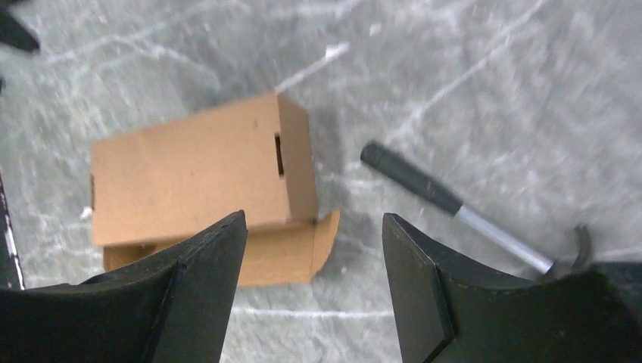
Prompt: how far ahead along the gripper direction is the box located at column 217, row 162
Response: Close to 82 millimeters.

Prompt: Which way is the box located at column 217, row 162 from the gripper, left or right?
Response: Hmm, left.

